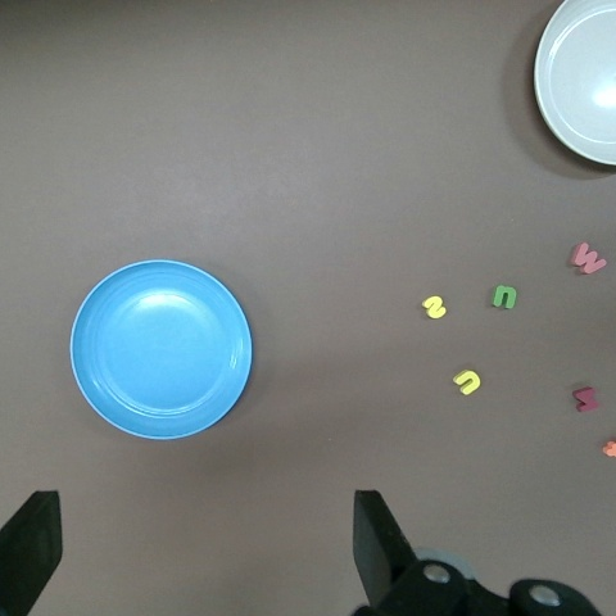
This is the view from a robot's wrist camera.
1. How much is the width of the blue plate?
0.201 m
2. How far is the blue plate from where the picture was taken?
0.561 m
